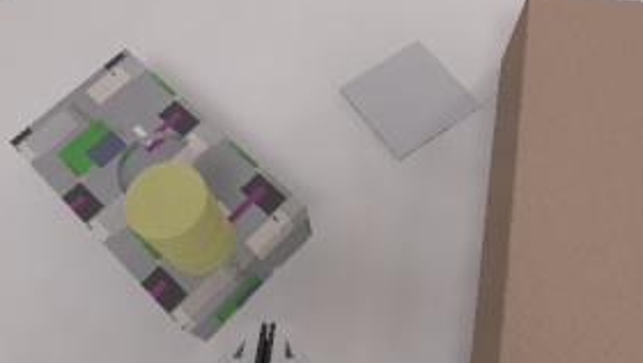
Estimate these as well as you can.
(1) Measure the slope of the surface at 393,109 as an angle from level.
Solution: 0°
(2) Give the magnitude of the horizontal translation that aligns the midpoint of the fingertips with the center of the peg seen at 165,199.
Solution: 0.084m
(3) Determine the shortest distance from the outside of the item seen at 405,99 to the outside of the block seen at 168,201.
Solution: 0.068m
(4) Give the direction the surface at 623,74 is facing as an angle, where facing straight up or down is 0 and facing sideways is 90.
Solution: 0°
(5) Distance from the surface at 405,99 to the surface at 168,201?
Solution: 0.174m
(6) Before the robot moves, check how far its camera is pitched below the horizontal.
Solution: 65°
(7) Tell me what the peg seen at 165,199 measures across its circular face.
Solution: 0.033m
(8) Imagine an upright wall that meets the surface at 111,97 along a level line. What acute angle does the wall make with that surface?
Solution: 90°
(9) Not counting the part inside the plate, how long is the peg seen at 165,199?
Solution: 0.051m
